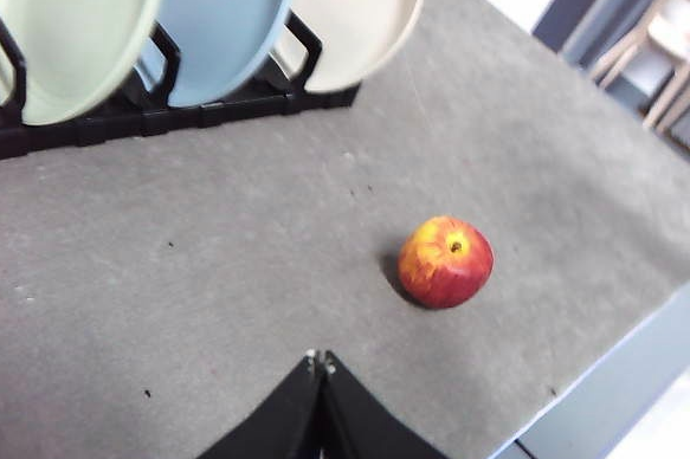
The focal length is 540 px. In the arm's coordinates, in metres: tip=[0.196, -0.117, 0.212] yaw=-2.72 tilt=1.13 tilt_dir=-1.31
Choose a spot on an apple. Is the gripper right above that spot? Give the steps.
Apple: at (446, 257)
Spot straight below the gripper: below the picture
Error right in the picture ≈ 0.154 m
Error up in the picture ≈ 0.218 m
Picture right, in the arm's axes = (cos(yaw), sin(yaw)) = (cos(-2.72), sin(-2.72)) = (-0.912, -0.409)
Picture up, in the arm's axes = (-sin(yaw), cos(yaw)) = (0.409, -0.912)
Move = error right × picture right + error up × picture up = 0.154 × (-0.912, -0.409) + 0.218 × (0.409, -0.912) = (-0.051, -0.262) m
Goal = tip + move = (0.196, -0.117) + (-0.051, -0.262) = (0.145, -0.379) m
Distance to move = √((-0.051)² + (-0.262)²) = 0.267 m
Lined up (within 0.02 m)? 0.267 ≥ 0.02, so no
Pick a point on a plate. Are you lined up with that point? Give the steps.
Plate: at (81, 28)
Spot straight below the gripper: below the picture
Error right in the picture ≈ -0.152 m
Error up in the picture ≈ 0.340 m
Picture right, in the arm's axes = (cos(yaw), sin(yaw)) = (cos(-2.72), sin(-2.72)) = (-0.912, -0.409)
Picture up, in the arm's axes = (-sin(yaw), cos(yaw)) = (0.409, -0.912)
Move = error right × picture right + error up × picture up = -0.152 × (-0.912, -0.409) + 0.340 × (0.409, -0.912) = (0.278, -0.248) m
Goal = tip + move = (0.196, -0.117) + (0.278, -0.248) = (0.474, -0.365) m
Distance to move = √(0.278² + (-0.248)²) = 0.373 m
Lined up (within 0.02 m)? 0.373 ≥ 0.02, so no
